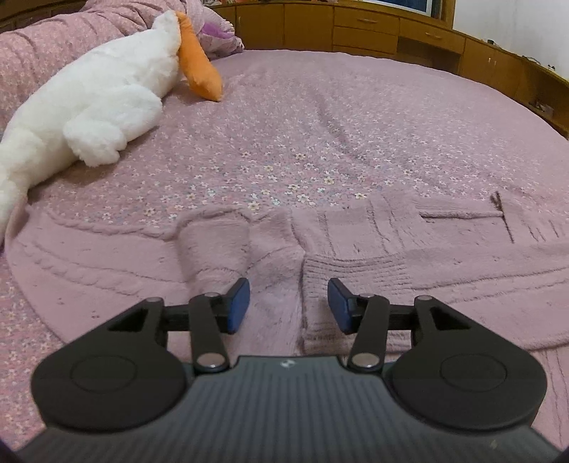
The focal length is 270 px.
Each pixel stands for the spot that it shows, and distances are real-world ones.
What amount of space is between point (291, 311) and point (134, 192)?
23.3 cm

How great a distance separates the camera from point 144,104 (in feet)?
1.152

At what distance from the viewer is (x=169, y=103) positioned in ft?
1.649

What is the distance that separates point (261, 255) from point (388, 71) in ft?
3.066

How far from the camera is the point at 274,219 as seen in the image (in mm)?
228

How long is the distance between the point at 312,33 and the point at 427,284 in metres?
2.163

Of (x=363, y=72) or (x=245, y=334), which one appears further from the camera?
(x=363, y=72)

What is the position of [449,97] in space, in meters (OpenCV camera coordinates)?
(0.488, -0.376, 0.629)

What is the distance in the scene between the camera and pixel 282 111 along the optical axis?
17.43 inches

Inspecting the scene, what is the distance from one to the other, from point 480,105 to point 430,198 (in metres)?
0.688

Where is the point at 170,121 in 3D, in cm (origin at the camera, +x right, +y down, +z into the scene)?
(-21.7, -18.3, 42.7)

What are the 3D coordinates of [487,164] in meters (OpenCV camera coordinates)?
(0.325, -0.092, 0.337)

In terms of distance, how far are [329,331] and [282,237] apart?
0.292 ft

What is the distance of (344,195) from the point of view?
0.271 m

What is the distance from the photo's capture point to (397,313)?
3.70 inches

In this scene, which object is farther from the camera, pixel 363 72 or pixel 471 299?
pixel 363 72

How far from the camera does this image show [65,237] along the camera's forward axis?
21.6 cm

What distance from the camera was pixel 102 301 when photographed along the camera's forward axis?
0.169 meters

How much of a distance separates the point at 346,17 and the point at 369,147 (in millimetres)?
1965

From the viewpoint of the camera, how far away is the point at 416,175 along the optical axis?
0.304m

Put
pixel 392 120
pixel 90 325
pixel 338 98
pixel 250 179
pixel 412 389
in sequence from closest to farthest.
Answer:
pixel 412 389, pixel 90 325, pixel 250 179, pixel 392 120, pixel 338 98

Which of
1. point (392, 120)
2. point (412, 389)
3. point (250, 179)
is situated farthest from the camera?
point (392, 120)

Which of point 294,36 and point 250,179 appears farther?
point 294,36
